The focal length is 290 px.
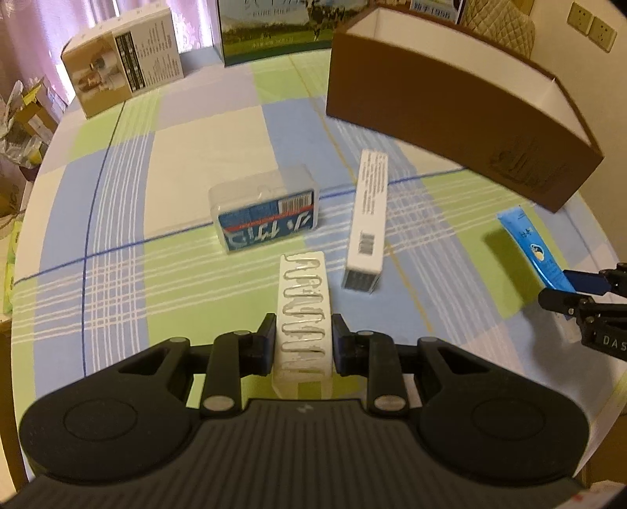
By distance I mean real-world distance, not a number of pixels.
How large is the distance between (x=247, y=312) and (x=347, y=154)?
20.1 cm

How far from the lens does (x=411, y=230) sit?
26.6cm

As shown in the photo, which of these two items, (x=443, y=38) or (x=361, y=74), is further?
(x=443, y=38)

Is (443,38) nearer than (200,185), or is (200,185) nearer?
(200,185)

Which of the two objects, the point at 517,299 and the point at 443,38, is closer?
the point at 517,299

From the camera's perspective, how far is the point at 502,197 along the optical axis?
29.6cm

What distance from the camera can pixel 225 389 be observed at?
66mm

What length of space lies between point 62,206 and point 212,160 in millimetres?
206

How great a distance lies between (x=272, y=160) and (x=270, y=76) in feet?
0.649

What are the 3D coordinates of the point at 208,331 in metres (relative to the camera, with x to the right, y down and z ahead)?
(-0.076, 0.064, 0.212)

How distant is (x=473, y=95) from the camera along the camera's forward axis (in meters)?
0.234

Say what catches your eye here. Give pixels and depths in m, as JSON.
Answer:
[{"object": "tan carton", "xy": [121, 74], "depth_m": 0.327}, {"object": "blue label", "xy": [266, 212], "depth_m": 0.220}, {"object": "long white carton", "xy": [368, 215], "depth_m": 0.224}]

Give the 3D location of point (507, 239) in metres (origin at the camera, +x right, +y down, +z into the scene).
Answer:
(0.221, -0.011, 0.265)

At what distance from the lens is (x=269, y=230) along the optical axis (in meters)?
0.238

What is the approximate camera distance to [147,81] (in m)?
0.366

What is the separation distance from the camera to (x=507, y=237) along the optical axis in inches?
10.49

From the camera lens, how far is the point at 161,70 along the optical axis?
1.197ft

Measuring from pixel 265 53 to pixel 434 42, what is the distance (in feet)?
0.978
